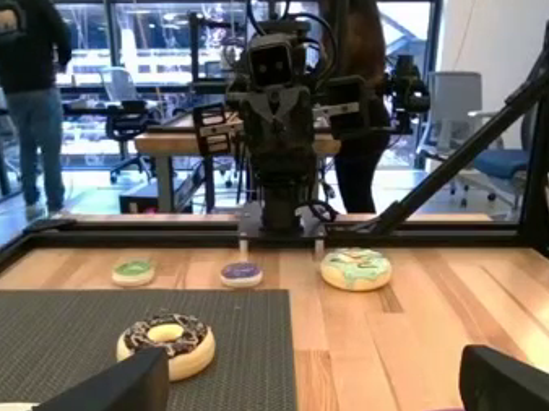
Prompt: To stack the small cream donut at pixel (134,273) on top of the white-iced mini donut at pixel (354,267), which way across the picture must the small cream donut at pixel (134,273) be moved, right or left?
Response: right

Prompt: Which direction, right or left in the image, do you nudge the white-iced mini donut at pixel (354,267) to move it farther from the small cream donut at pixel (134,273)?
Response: right

